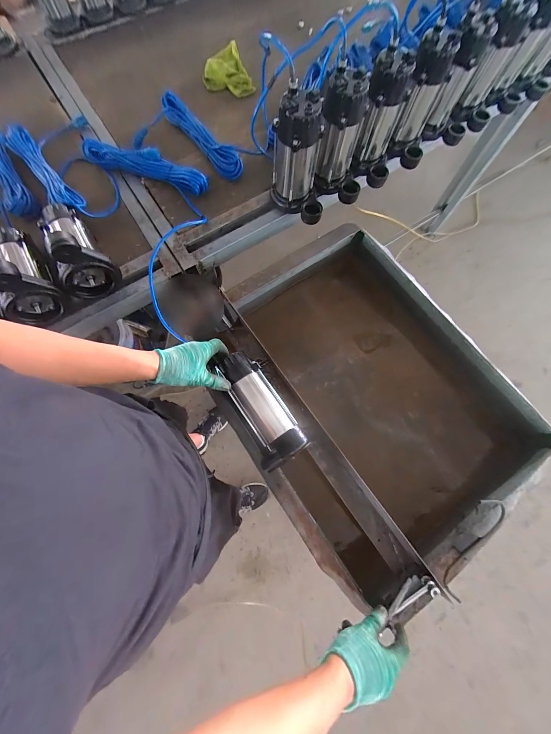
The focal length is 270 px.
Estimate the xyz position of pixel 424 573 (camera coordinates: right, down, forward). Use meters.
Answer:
(0.274, 0.382, 0.505)

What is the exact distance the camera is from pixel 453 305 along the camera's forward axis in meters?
1.718

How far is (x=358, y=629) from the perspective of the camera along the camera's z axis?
43.2cm

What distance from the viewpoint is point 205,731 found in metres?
0.291

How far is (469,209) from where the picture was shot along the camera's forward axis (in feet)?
5.774

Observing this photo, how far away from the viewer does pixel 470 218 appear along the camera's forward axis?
5.899ft

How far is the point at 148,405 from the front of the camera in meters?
0.443

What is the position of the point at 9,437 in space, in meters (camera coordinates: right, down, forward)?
(-0.193, 0.051, 0.198)

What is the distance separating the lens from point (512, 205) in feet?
5.695

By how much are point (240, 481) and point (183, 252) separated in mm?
1044

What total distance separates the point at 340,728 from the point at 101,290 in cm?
168.4

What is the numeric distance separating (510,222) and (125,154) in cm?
214.6

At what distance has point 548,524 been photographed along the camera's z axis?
135.0cm

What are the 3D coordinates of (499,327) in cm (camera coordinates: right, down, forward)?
(134.4, -23.6, 164.4)

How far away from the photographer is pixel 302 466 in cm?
79.0

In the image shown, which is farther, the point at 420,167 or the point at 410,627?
the point at 420,167

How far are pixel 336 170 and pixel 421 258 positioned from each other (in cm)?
120.3

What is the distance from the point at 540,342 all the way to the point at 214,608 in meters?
2.241

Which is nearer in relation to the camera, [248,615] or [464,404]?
[464,404]

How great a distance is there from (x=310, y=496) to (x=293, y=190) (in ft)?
2.758

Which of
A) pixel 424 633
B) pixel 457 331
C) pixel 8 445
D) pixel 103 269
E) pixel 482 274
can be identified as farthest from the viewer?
pixel 482 274

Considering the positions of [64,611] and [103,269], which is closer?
[64,611]

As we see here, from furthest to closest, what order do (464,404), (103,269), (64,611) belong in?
(464,404), (103,269), (64,611)
